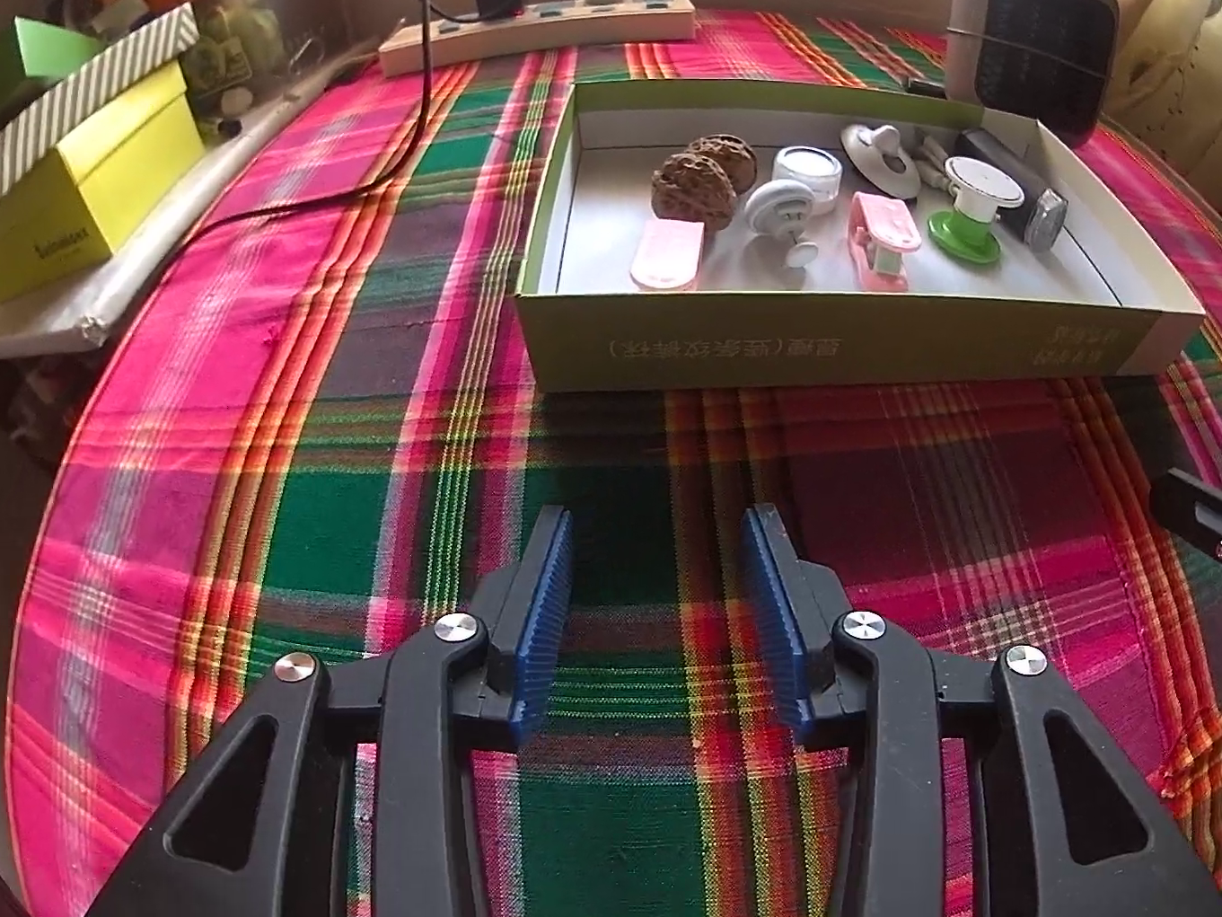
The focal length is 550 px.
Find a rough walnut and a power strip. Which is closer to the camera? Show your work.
Rough walnut: pixel (689, 185), depth: about 17.5 cm
Power strip: pixel (658, 15), depth: about 35.1 cm
Depths: 17.5 < 35.1
Closer to the camera: rough walnut
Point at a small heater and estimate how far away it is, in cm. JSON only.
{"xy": [1032, 19], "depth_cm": 21.5}
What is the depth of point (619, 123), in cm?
22.8
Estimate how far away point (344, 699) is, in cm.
6.3
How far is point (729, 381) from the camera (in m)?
0.15
